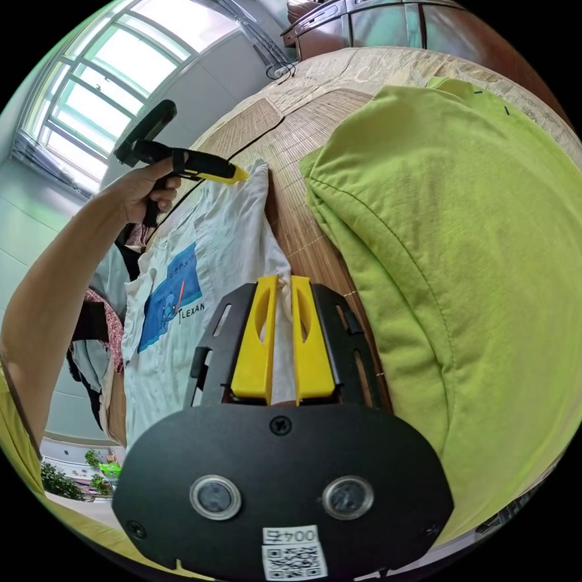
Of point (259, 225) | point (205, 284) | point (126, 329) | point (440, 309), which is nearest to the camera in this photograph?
point (440, 309)

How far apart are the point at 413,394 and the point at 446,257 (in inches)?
3.41

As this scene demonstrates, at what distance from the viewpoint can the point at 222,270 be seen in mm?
258

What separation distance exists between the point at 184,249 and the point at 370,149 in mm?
380

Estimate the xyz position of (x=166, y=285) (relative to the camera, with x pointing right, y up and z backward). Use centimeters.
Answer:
(-27.8, 1.1, -35.2)

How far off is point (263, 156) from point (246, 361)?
419 mm

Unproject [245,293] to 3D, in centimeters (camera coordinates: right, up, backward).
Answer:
(-2.6, -0.1, -10.1)

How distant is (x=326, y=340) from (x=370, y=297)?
0.060 metres

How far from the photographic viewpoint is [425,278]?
9.4 cm

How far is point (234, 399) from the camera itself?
0.199 ft

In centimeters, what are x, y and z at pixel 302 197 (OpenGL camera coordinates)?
(1.7, 12.6, -23.0)

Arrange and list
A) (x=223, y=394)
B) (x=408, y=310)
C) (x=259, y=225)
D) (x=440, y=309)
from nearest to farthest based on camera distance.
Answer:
1. (x=223, y=394)
2. (x=440, y=309)
3. (x=408, y=310)
4. (x=259, y=225)

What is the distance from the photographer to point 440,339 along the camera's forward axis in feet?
0.274

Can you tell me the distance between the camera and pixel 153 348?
1.019ft

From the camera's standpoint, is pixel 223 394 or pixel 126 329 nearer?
pixel 223 394

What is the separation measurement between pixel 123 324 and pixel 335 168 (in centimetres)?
73.9

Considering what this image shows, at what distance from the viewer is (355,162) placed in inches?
5.70

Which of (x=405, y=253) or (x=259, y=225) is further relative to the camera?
(x=259, y=225)

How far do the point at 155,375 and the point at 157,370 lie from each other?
0.018m

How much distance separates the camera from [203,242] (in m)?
0.316

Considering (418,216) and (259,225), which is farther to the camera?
(259,225)

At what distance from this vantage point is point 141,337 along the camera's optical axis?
0.362 metres

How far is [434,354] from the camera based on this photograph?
86mm
